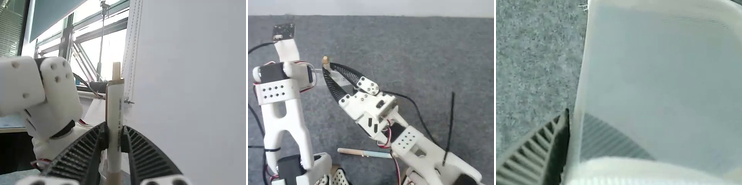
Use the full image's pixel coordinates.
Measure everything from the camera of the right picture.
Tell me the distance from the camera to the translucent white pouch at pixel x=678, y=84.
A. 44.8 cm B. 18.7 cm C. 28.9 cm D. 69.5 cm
B
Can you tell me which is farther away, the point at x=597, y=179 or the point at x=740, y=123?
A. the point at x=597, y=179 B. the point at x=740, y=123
B
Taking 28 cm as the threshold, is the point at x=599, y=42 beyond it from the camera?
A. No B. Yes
A
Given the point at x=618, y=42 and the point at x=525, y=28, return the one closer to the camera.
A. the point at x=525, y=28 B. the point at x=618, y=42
B
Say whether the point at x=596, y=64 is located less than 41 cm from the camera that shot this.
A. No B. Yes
B
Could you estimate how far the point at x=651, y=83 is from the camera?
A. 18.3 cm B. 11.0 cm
A
